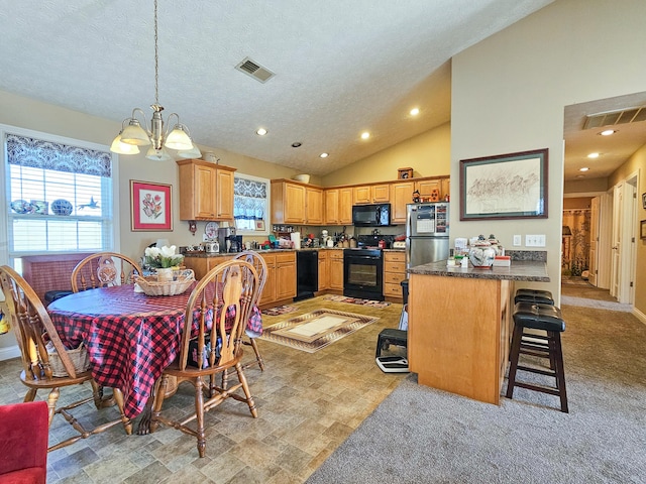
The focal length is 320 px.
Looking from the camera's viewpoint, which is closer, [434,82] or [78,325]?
[78,325]

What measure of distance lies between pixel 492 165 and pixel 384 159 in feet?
10.4

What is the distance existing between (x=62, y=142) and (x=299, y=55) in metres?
2.61

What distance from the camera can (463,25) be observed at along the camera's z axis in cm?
308

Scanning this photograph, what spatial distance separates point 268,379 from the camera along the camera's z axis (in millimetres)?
2561

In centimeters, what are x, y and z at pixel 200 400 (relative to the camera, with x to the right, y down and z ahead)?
(-67, 87, 176)

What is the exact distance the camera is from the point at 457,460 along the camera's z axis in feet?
5.32

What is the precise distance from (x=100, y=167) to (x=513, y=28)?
461cm

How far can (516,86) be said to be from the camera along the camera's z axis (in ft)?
10.3

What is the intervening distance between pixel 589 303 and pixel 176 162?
6.91 meters

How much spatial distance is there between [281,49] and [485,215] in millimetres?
2606

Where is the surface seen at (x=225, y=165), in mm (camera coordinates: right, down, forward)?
(-1472, -1151, 4840)

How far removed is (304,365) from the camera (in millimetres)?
2836

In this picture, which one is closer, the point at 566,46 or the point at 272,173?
the point at 566,46

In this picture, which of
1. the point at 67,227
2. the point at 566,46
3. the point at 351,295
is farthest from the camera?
the point at 351,295

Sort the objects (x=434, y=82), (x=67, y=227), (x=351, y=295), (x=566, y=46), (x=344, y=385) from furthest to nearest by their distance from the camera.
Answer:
1. (x=351, y=295)
2. (x=434, y=82)
3. (x=67, y=227)
4. (x=566, y=46)
5. (x=344, y=385)

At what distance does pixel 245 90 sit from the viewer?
3.59m

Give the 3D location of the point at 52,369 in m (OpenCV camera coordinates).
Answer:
(-1.37, 0.65, 1.63)

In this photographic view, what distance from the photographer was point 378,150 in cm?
629

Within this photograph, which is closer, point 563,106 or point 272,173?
point 563,106

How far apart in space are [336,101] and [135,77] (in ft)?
7.53

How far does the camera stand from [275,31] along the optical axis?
9.23 ft

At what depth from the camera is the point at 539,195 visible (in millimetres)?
3059
